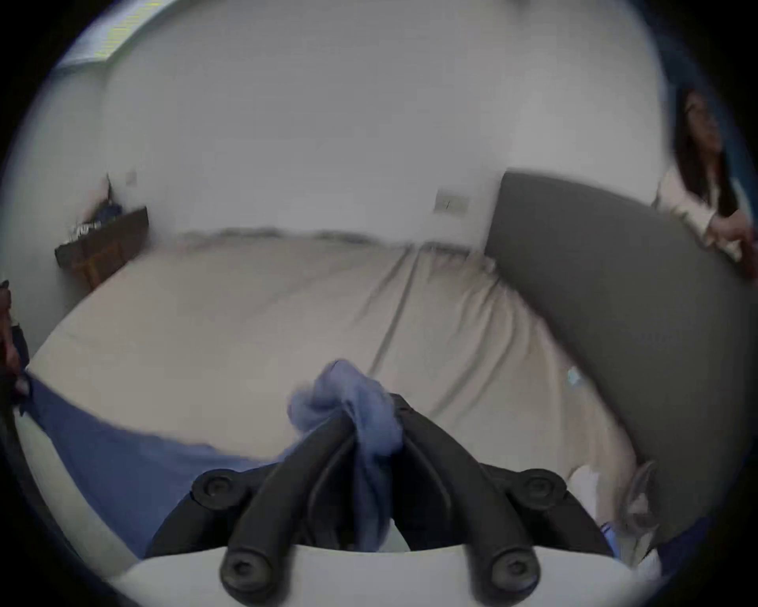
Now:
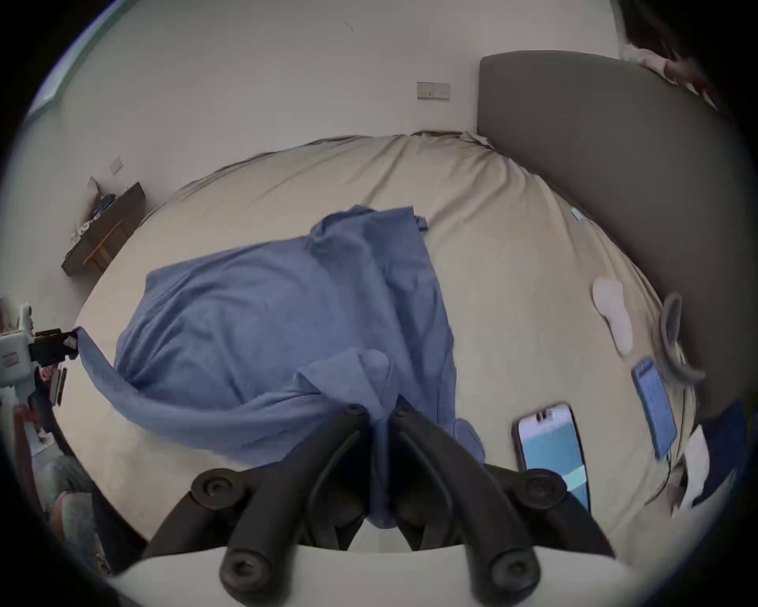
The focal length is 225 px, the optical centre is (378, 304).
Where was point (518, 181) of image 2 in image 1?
[523, 332]
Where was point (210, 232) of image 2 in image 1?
[197, 336]
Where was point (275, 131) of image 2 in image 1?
[288, 210]
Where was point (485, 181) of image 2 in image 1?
[492, 337]
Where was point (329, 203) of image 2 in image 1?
[330, 354]
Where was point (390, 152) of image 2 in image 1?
[399, 275]
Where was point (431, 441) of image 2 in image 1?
on the gripper
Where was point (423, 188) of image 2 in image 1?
[430, 348]
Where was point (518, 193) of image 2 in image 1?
[522, 353]
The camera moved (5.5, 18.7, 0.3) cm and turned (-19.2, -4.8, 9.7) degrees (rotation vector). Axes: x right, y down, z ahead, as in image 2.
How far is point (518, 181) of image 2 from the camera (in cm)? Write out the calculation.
Match in image 1: (523, 332)
Lens distortion: too large to triangulate
Depth: about 53.0 cm
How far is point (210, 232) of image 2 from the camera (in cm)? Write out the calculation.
Match in image 1: (197, 336)
Lens distortion: too large to triangulate
Depth: about 47.0 cm
